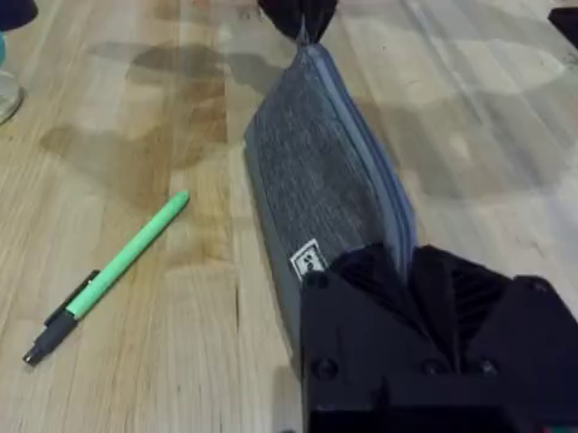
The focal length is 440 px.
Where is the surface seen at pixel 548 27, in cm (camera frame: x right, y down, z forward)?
(29.9, -21.8, 50.4)

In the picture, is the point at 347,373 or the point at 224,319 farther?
the point at 224,319

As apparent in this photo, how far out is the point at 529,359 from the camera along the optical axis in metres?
0.101

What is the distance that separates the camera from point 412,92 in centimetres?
41.9

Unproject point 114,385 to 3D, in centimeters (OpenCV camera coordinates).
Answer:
(-9.5, 9.3, 24.0)

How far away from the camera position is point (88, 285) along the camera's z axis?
0.269 meters

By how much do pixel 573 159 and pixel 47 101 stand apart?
0.459 meters

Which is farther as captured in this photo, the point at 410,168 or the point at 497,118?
the point at 497,118

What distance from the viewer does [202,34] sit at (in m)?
0.475

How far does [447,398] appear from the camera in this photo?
0.087 m

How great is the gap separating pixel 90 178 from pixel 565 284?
34.6 centimetres

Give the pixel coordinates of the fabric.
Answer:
(314, 170)

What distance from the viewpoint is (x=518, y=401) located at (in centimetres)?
8.6

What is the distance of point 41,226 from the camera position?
307 millimetres

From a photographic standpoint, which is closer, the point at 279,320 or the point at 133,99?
the point at 279,320

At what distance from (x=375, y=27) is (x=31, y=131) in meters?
0.364

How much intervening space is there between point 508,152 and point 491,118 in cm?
4.4

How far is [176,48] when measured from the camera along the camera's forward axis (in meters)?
0.456
